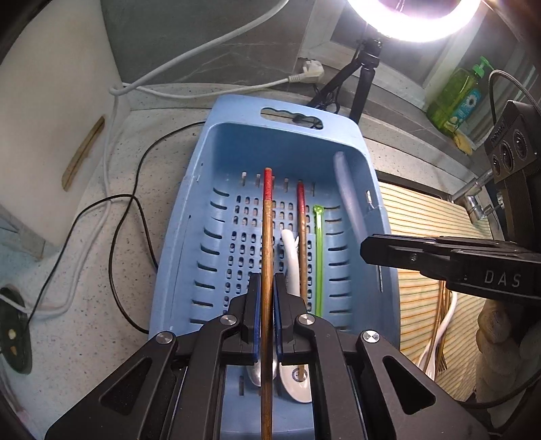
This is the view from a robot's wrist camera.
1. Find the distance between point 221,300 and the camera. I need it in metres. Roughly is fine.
0.19 metres.
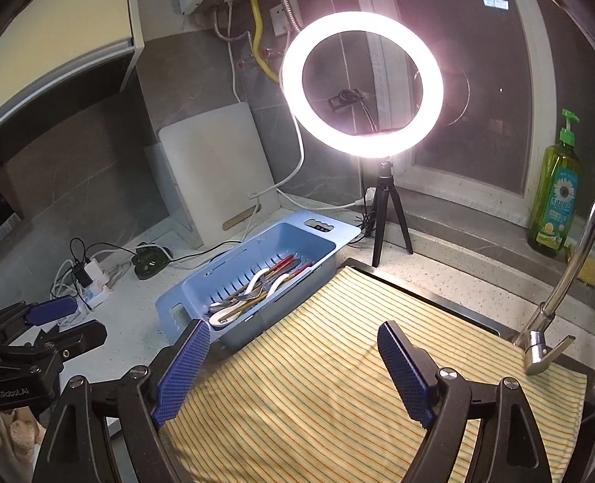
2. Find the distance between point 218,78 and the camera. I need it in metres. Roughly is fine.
0.55 metres.
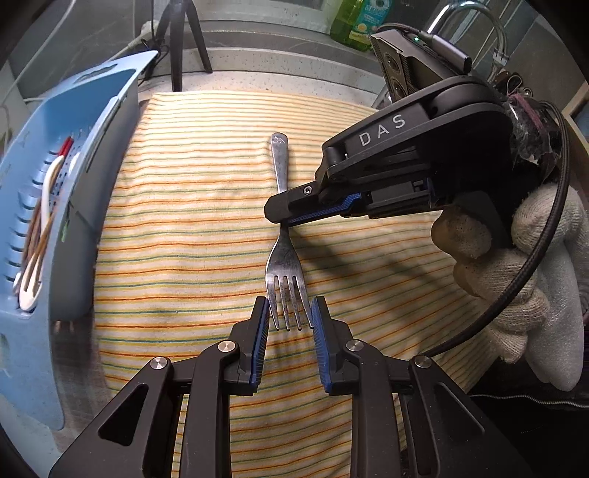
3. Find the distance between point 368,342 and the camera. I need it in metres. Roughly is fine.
0.15 metres.
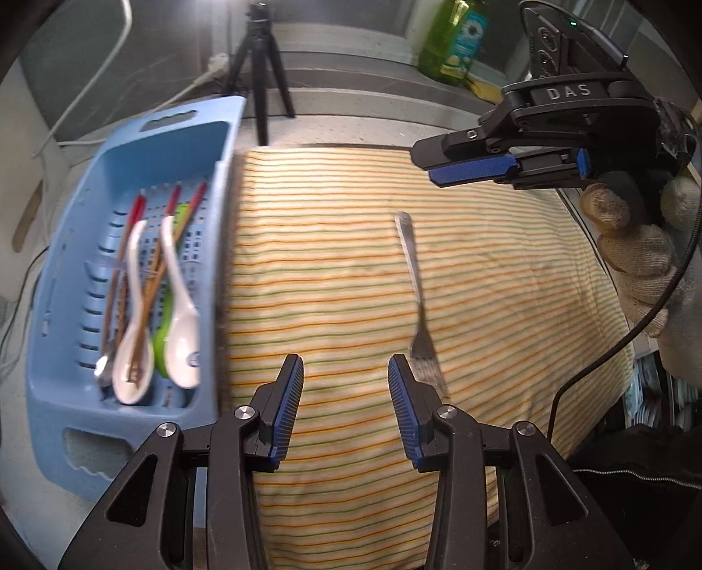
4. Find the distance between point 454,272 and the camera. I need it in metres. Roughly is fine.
0.24 metres.
